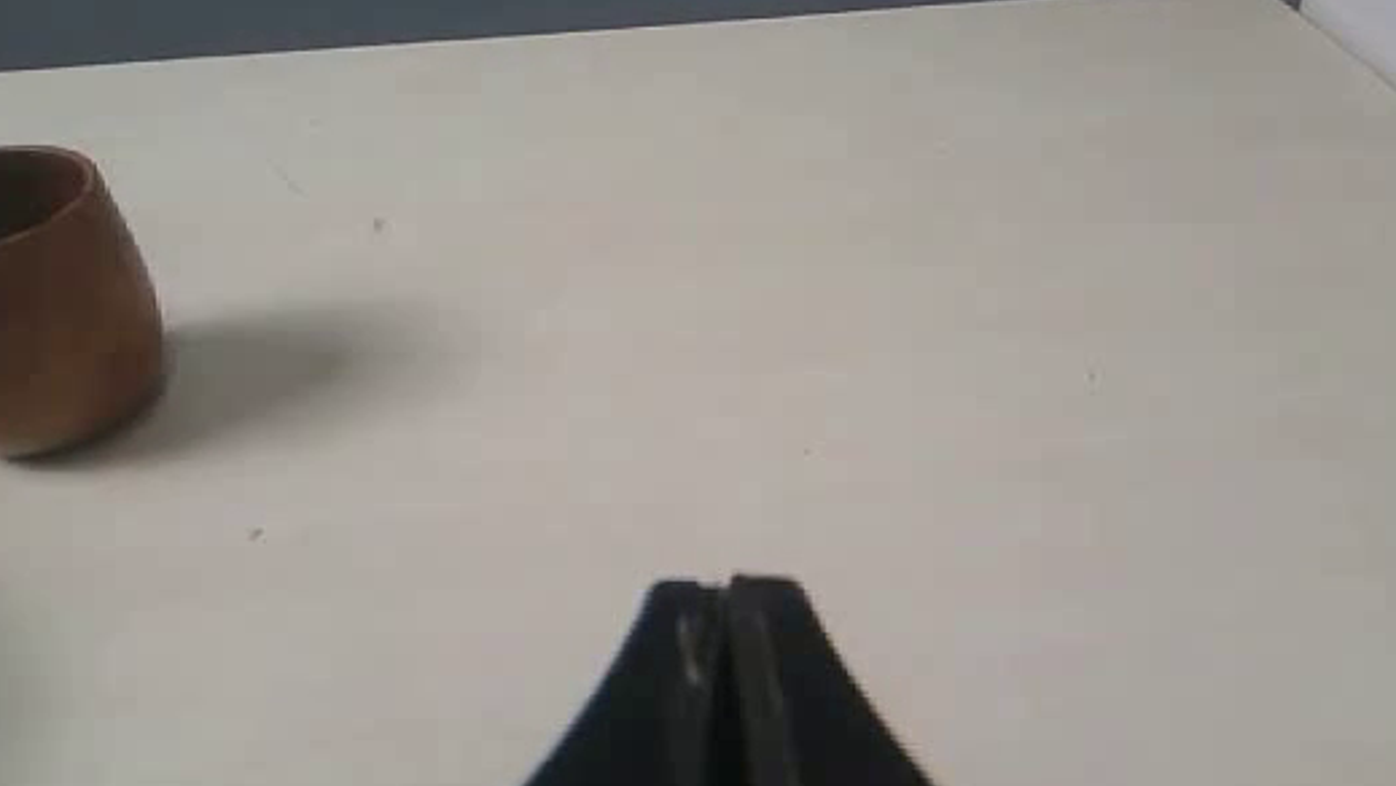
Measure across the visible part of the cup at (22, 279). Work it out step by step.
Actual span ≈ 9.5 cm
Edge pixels: (22, 146), (22, 458)
Span in the image = 458 - 146 = 312 px
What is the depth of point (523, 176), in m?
0.548
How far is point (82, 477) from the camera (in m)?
0.399
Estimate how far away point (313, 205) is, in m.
0.532
